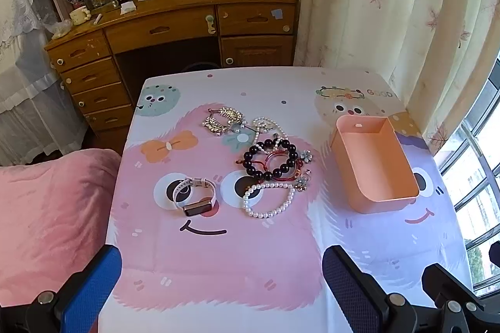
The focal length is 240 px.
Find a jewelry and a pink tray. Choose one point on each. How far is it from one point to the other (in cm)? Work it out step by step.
Jewelry: pixel (191, 210), depth ≈ 35.0 cm
Pink tray: pixel (376, 173), depth ≈ 36.7 cm
Difference in the image plane ≈ 33.2 cm
Depth difference = 36.7 - 35.0 = 1.7 cm
Straight-line distance = √(difference in the image plane² + depth difference²) = √(33.2² + 1.7²) = 33.2 cm
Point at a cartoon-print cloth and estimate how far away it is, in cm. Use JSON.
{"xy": [221, 301], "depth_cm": 29.4}
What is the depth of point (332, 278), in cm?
9.7
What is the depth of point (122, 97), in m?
1.14
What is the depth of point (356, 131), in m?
0.41
